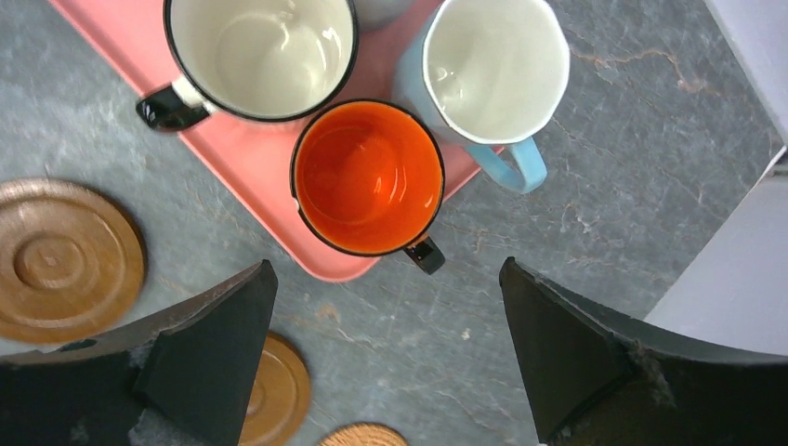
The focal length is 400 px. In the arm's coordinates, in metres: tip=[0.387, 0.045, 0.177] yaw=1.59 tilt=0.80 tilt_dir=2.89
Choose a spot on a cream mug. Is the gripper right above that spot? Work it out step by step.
Cream mug: at (264, 53)
Where the gripper would land: (341, 229)
Error right in the image: about -0.046 m
Error up in the image: about 0.118 m
Image right, in the arm's axes = (cos(yaw), sin(yaw)) = (cos(1.59), sin(1.59)) = (-0.019, 1.000)
Image up, in the arm's axes = (-sin(yaw), cos(yaw)) = (-1.000, -0.019)
Move = error right * image right + error up * image up = -0.046 * (-0.019, 1.000) + 0.118 * (-1.000, -0.019) = (-0.117, -0.048) m
Target = tip + move = (0.387, 0.045) + (-0.117, -0.048) = (0.270, -0.003) m
Distance to move = sqrt((-0.117)^2 + (-0.048)^2) = 0.126 m
Lined up (within 0.02 m)? 0.126 >= 0.02, so no
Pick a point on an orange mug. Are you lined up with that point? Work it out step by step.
Orange mug: at (368, 174)
Where the gripper would land: (341, 229)
Error right in the image: about 0.028 m
Error up in the image: about 0.035 m
Image right, in the arm's axes = (cos(yaw), sin(yaw)) = (cos(1.59), sin(1.59)) = (-0.019, 1.000)
Image up, in the arm's axes = (-sin(yaw), cos(yaw)) = (-1.000, -0.019)
Move = error right * image right + error up * image up = 0.028 * (-0.019, 1.000) + 0.035 * (-1.000, -0.019) = (-0.036, 0.027) m
Target = tip + move = (0.387, 0.045) + (-0.036, 0.027) = (0.351, 0.072) m
Distance to move = sqrt((-0.036)^2 + 0.027^2) = 0.045 m
Lined up (within 0.02 m)? 0.045 >= 0.02, so no
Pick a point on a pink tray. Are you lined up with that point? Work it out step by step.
Pink tray: at (244, 149)
Where the gripper would land: (341, 229)
Error right in the image: about -0.061 m
Error up in the image: about 0.053 m
Image right, in the arm's axes = (cos(yaw), sin(yaw)) = (cos(1.59), sin(1.59)) = (-0.019, 1.000)
Image up, in the arm's axes = (-sin(yaw), cos(yaw)) = (-1.000, -0.019)
Move = error right * image right + error up * image up = -0.061 * (-0.019, 1.000) + 0.053 * (-1.000, -0.019) = (-0.052, -0.062) m
Target = tip + move = (0.387, 0.045) + (-0.052, -0.062) = (0.335, -0.017) m
Distance to move = sqrt((-0.052)^2 + (-0.062)^2) = 0.081 m
Lined up (within 0.02 m)? 0.081 >= 0.02, so no
